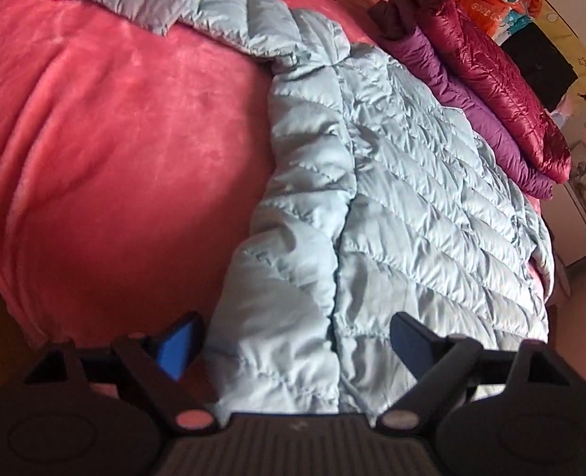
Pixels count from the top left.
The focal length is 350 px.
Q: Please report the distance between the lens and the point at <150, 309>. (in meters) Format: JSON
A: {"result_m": 0.145}
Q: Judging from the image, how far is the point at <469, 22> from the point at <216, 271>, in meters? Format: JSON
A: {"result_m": 0.694}
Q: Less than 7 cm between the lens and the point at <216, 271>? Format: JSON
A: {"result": false}
